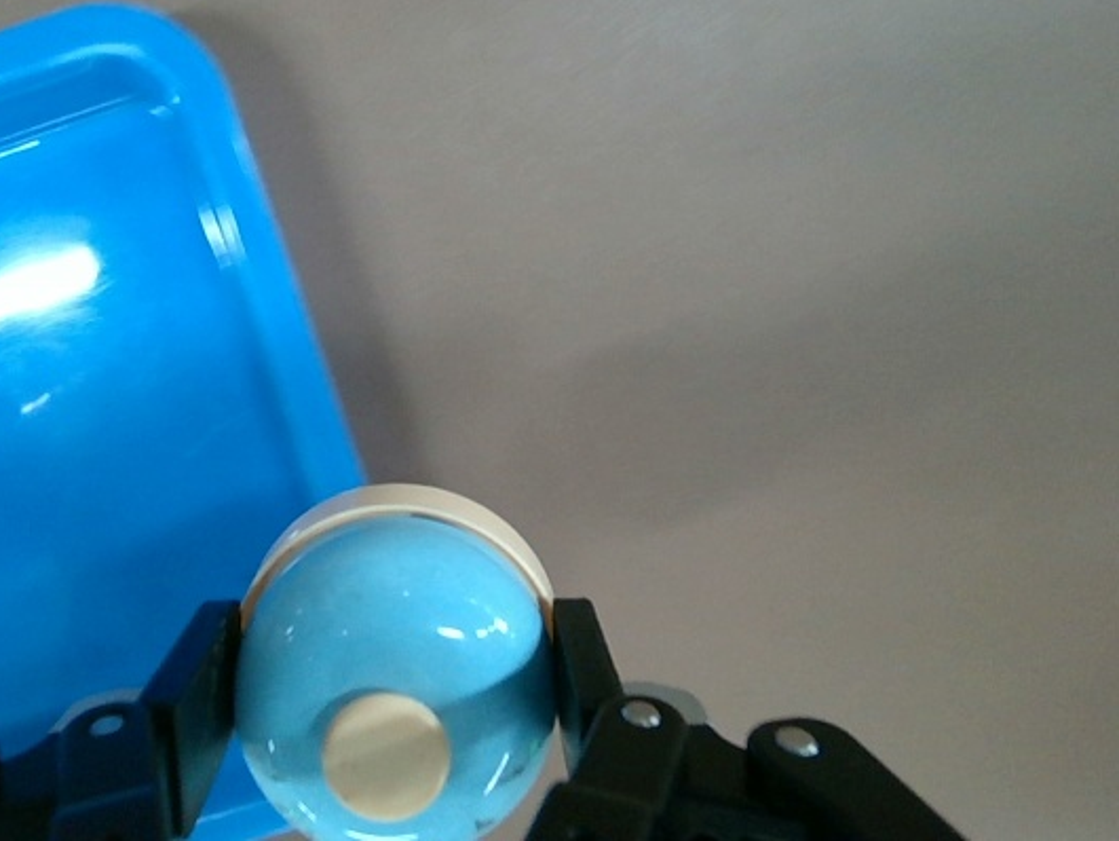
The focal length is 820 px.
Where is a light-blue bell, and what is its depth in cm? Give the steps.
Position in the image: (393, 666)
Opposite edges: (239, 663), (552, 663)
Apparent size = 552 - 239 = 313 px
Physical size: about 5.3 cm
Depth = focal length * physical size / apparent size = 820 * 5.3 / 313 = 13.9 cm
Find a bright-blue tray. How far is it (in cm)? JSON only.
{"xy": [55, 413], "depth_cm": 27.4}
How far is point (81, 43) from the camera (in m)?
0.228
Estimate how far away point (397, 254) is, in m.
0.269
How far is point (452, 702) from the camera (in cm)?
12.8
